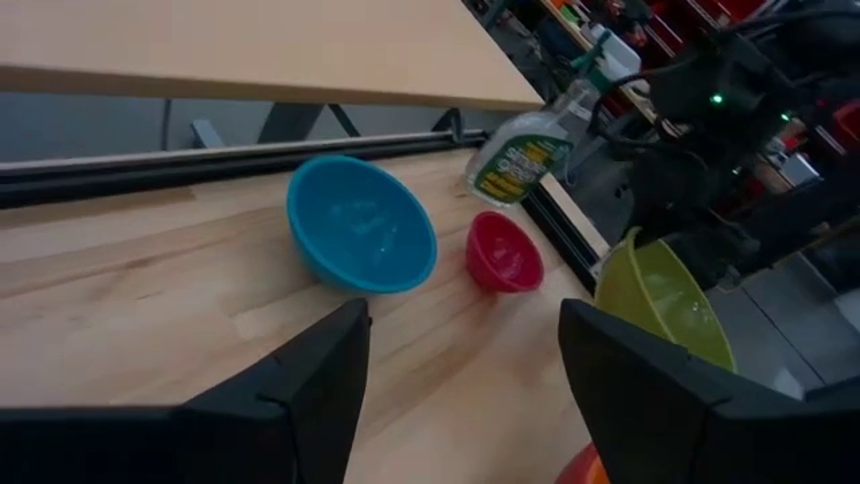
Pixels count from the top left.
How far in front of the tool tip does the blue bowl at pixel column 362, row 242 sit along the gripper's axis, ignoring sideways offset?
33.1 centimeters.
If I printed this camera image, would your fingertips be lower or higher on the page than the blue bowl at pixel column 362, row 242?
Lower.
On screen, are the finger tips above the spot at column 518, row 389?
Yes.
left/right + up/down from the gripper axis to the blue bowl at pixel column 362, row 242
Left: 8.6 centimeters / down: 9.6 centimeters.
